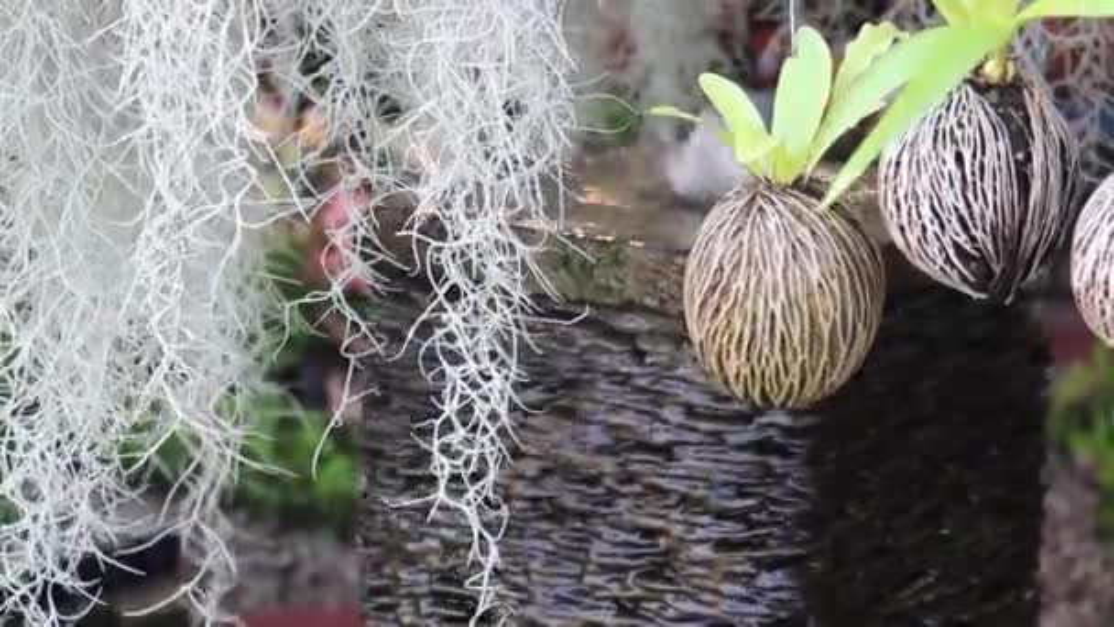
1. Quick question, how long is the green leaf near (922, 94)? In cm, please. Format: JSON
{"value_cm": 8.5}
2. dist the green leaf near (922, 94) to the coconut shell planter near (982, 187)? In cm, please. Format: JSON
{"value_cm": 4.1}
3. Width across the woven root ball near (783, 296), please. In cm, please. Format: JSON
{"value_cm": 7.3}
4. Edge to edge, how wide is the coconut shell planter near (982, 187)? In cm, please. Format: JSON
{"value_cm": 7.1}
